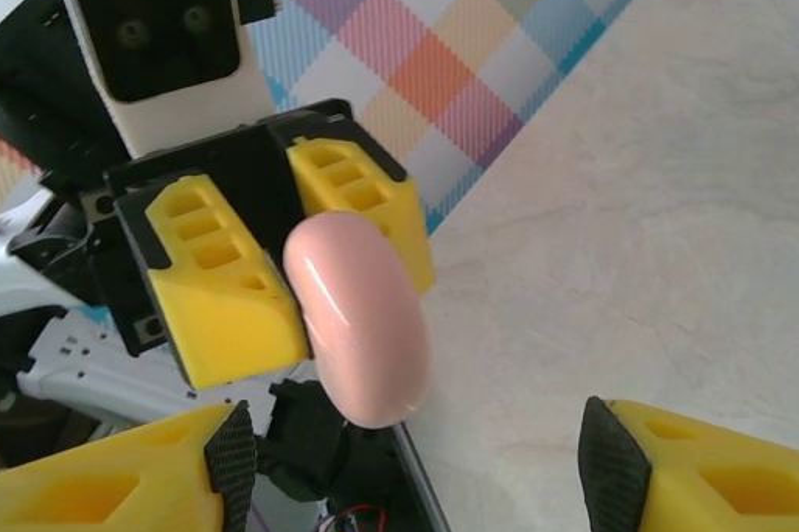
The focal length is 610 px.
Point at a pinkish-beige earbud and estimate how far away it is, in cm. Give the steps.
Location: (345, 274)
Edges: (328, 212), (396, 422)
Apparent size = √((396 − 328)² + (422 − 212)²) = 221 px
True size ≈ 4.7 cm
Distance from the camera = focal length × true size / apparent size = 610 × 4.7 / 221 = 13.0 cm
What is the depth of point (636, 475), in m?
0.07
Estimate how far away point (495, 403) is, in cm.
54.5
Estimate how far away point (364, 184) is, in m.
0.17
